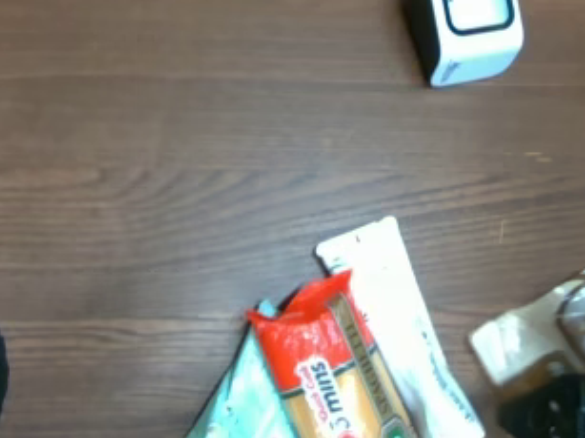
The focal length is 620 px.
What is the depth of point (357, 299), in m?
0.506
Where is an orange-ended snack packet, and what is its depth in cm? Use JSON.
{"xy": [343, 406], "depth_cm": 45.2}
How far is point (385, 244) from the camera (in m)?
0.544
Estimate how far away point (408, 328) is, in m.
0.510
